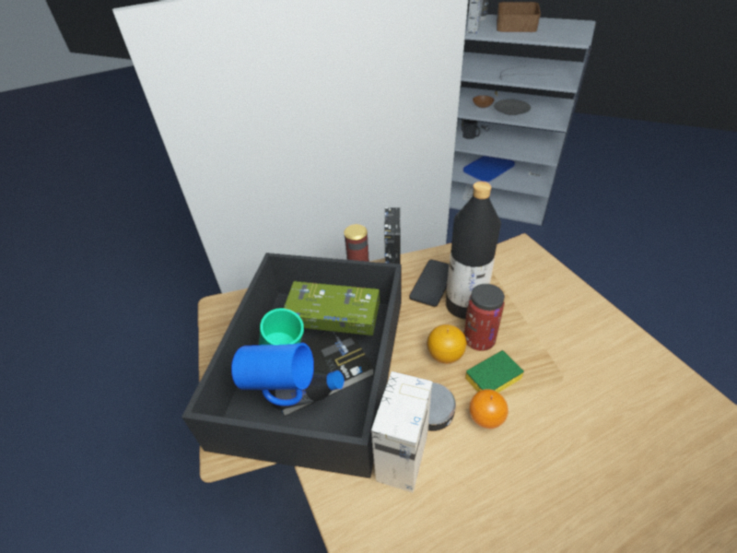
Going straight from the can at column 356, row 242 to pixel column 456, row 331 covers 29.6 centimetres.
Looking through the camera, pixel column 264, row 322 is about 86.3 centimetres away.
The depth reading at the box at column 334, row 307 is 89.7 centimetres.
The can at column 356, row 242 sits 102.4 centimetres from the camera.
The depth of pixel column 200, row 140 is 103.0 centimetres.
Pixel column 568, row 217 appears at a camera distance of 237.6 centimetres.
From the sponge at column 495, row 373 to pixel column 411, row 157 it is 70.9 centimetres.
